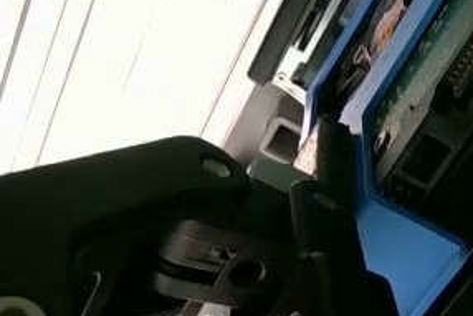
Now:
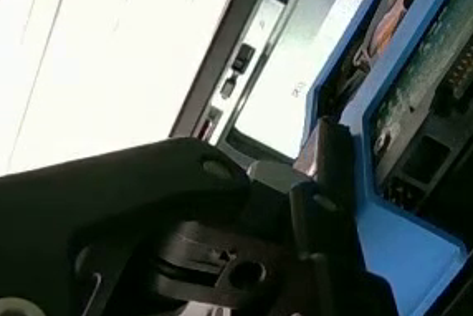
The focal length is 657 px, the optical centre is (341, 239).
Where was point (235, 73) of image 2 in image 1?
out of view
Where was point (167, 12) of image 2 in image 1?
out of view
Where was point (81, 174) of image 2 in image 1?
on the gripper
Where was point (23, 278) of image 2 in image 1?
on the gripper
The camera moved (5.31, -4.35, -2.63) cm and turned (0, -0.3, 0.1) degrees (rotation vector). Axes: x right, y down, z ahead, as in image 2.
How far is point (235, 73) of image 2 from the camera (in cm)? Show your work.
In image 1: out of view, so can't triangulate
Estimated depth ≈ 29.6 cm
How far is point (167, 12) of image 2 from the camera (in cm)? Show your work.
In image 1: out of view, so can't triangulate
Estimated depth ≈ 44.4 cm
